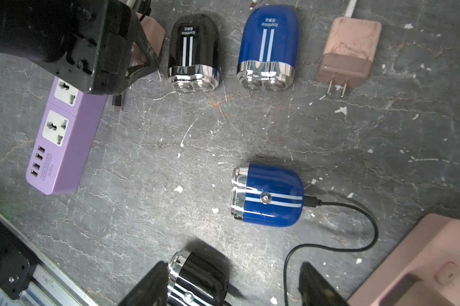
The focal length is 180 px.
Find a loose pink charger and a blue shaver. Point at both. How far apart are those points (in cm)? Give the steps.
Loose pink charger: at (348, 54), depth ≈ 16.2 cm
Blue shaver: at (267, 195), depth ≈ 17.2 cm
Difference in the image plane ≈ 13.7 cm
Depth difference = 17.2 - 16.2 = 1.0 cm
Straight-line distance = sqrt(difference in the image plane^2 + depth difference^2) = sqrt(13.7^2 + 1.0^2) = 13.7 cm
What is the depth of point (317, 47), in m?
0.193
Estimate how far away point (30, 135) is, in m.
0.277
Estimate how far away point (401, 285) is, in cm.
15.4
